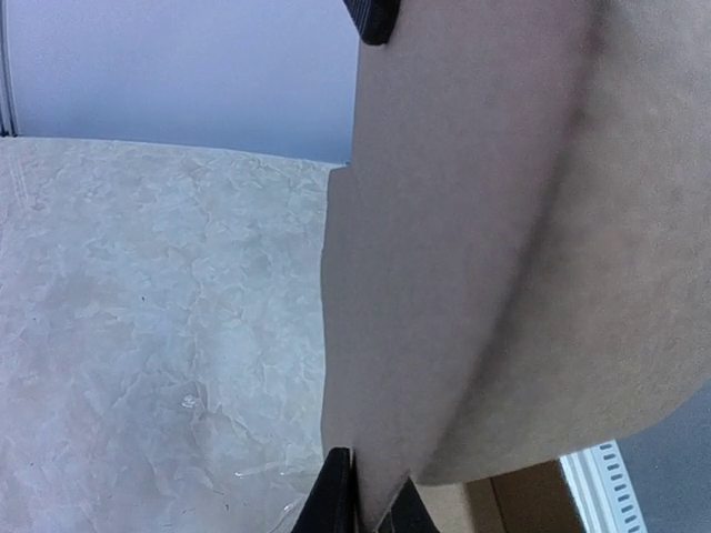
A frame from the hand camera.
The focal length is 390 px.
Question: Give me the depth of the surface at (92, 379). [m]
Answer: 0.238 m.

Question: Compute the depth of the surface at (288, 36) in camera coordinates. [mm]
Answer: 490 mm.

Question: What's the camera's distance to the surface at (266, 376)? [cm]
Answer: 28.4 cm.

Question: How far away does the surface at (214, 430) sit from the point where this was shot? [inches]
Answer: 9.5 in.

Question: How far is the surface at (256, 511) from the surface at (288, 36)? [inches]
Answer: 22.1 in.

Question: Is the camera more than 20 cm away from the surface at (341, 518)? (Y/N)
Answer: N.

